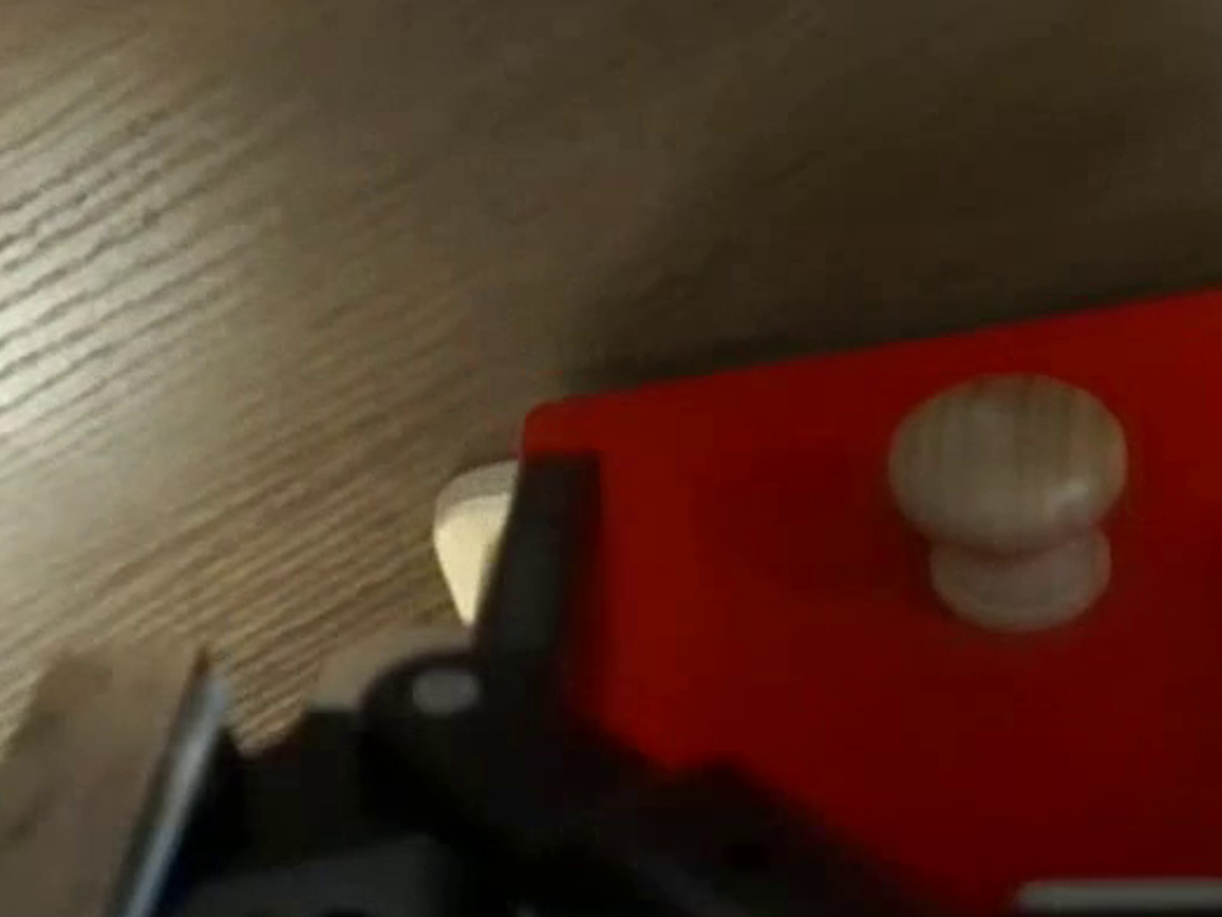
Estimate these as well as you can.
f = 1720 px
Compared to 10 millimetres, is the turned wooden knob wider?
Yep

